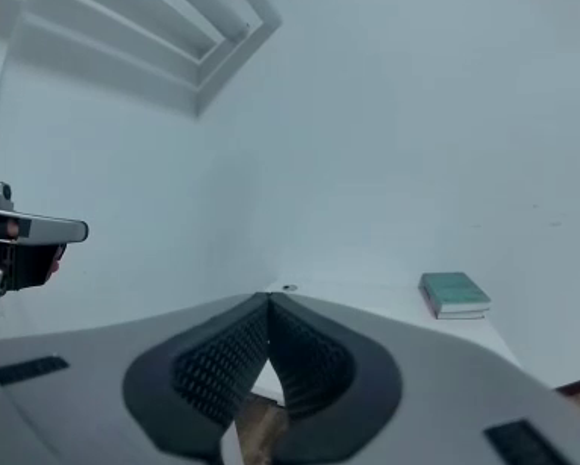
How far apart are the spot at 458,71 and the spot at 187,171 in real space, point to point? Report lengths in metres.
1.382

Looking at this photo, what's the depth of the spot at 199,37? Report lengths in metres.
0.898

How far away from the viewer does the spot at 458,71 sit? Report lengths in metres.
0.693

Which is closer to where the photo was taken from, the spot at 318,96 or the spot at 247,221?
spot at 318,96

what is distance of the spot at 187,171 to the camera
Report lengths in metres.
1.117

